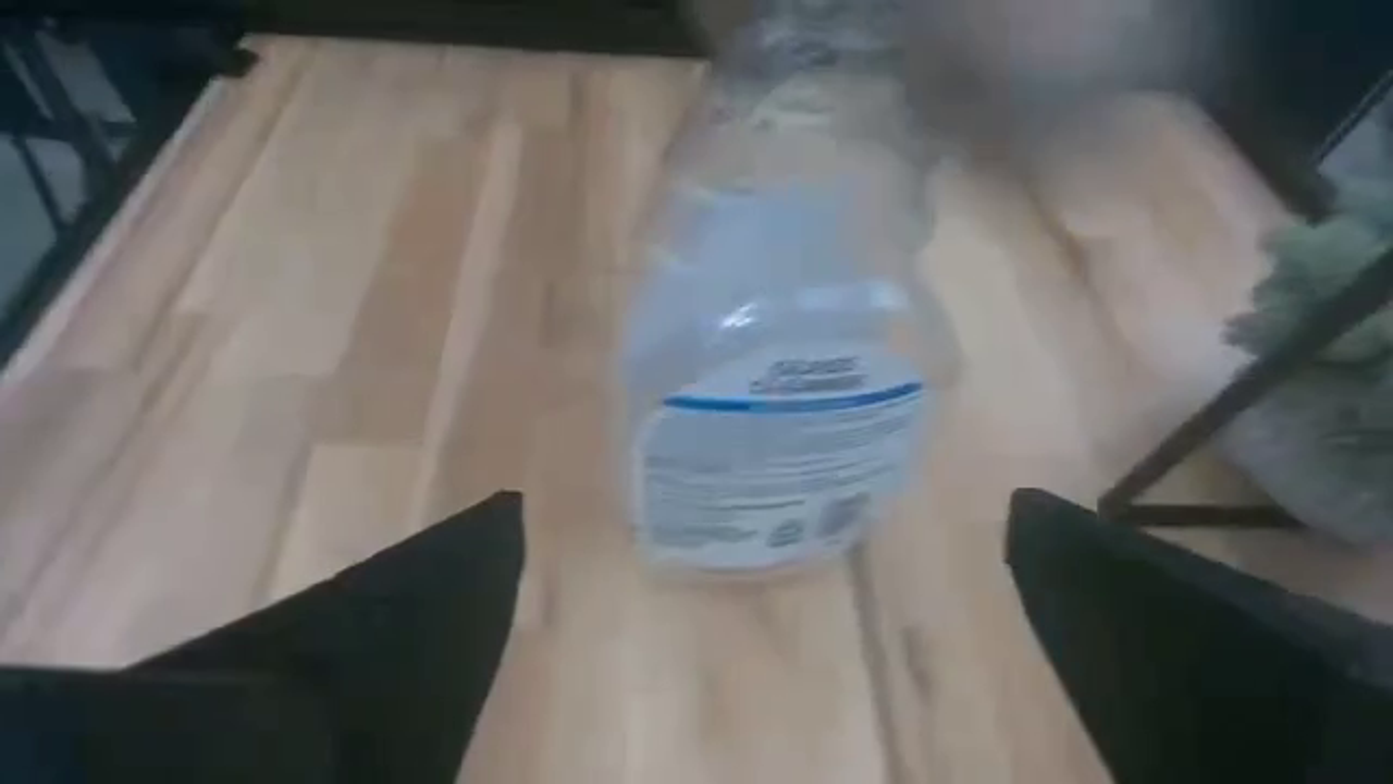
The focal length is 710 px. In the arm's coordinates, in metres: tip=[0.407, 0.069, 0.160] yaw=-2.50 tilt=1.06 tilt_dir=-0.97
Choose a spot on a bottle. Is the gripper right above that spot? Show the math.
Bottle: at (786, 373)
Spot straight below the gripper: (701, 765)
Gap right in the image: about 0.015 m
Gap up in the image: about 0.071 m
Image right, in the arm's axes = (cos(yaw), sin(yaw)) = (cos(-2.50), sin(-2.50)) = (-0.801, -0.598)
Image up, in the arm's axes = (-sin(yaw), cos(yaw)) = (0.598, -0.801)
Move = gap right * image right + gap up * image up = 0.015 * (-0.801, -0.598) + 0.071 * (0.598, -0.801) = (0.030, -0.066) m
Target = tip + move = (0.407, 0.069) + (0.030, -0.066) = (0.437, 0.003) m
Distance to move = sqrt(0.030^2 + (-0.066)^2) = 0.072 m
Lined up (within 0.02 m)? 0.072 >= 0.02, so no
